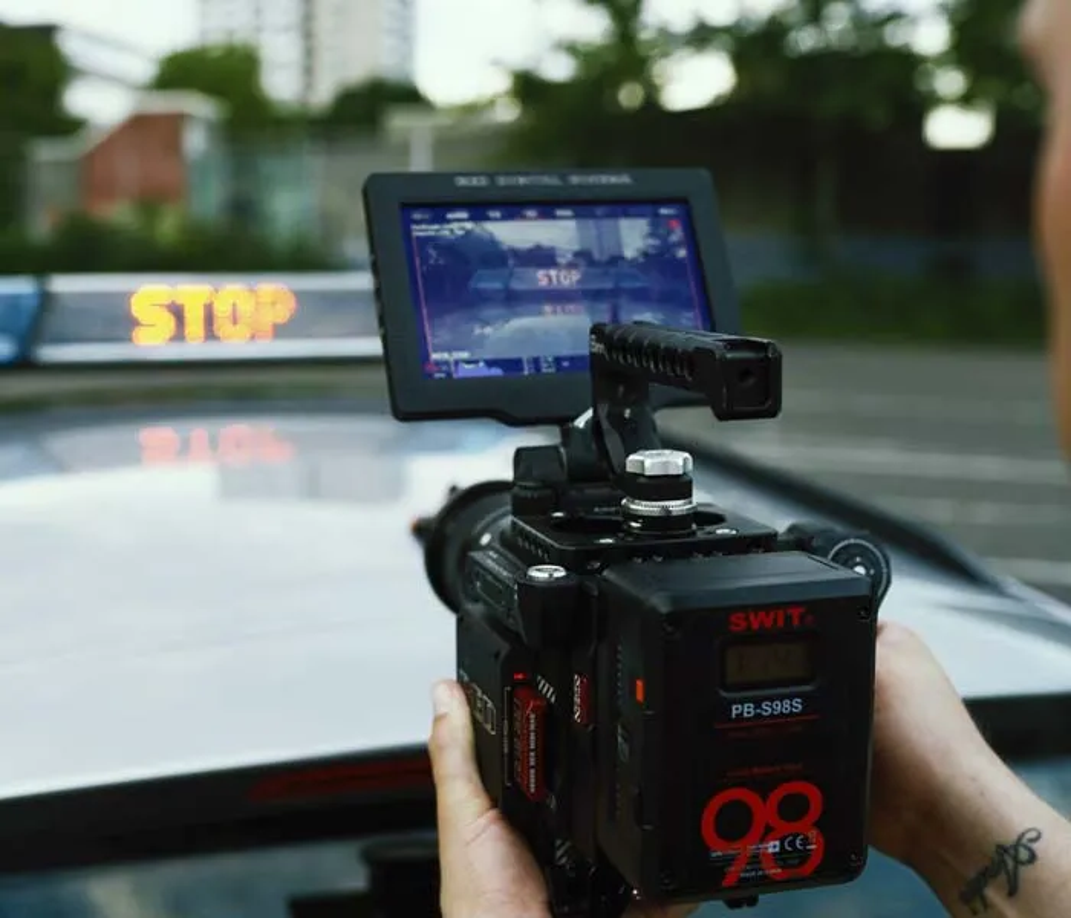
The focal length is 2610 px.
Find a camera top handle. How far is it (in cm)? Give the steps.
Pixel: (677, 367)
Opposite edges: (566, 433), (781, 360)
Size in the image = sqrt((781 - 566)^2 + (433 - 360)^2) = 227 px
True size ≈ 9.6 cm
Distance = focal length * true size / size in the image = 2610 * 9.6 / 227 = 110.4 cm
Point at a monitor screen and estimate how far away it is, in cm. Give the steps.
Pixel: (546, 282)
Opposite edges: (415, 297), (699, 263)
Size in the image = sqrt((699 - 415)^2 + (297 - 263)^2) = 286 px
True size ≈ 14.1 cm
Distance = focal length * true size / size in the image = 2610 * 14.1 / 286 = 128.7 cm
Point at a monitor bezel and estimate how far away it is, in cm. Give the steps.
Pixel: (520, 193)
Opposite edges: (380, 325), (719, 224)
Size in the image = sqrt((719 - 380)^2 + (325 - 224)^2) = 354 px
True size ≈ 17.2 cm
Distance = focal length * true size / size in the image = 2610 * 17.2 / 354 = 126.8 cm
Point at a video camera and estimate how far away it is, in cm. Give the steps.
Pixel: (615, 556)
Opposite edges: (505, 176), (744, 904)
Size in the image = sqrt((744 - 505)^2 + (904 - 176)^2) = 766 px
True size ≈ 32.5 cm
Distance = focal length * true size / size in the image = 2610 * 32.5 / 766 = 110.7 cm
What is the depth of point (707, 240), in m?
1.314
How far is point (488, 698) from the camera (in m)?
1.130
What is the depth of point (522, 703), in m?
1.108
